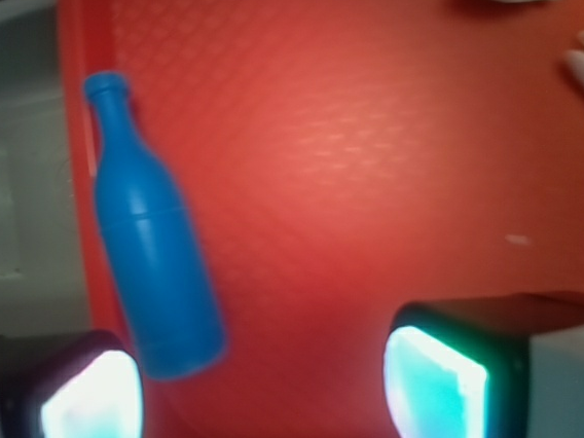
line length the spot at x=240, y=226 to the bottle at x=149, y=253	3.9 cm
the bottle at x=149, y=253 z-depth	11.1 cm
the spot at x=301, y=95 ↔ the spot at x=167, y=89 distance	5.6 cm
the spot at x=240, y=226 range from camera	13.8 cm
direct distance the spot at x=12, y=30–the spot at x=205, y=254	14.5 cm
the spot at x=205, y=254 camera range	13.8 cm
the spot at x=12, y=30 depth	14.3 cm
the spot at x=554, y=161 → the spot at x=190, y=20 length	16.3 cm
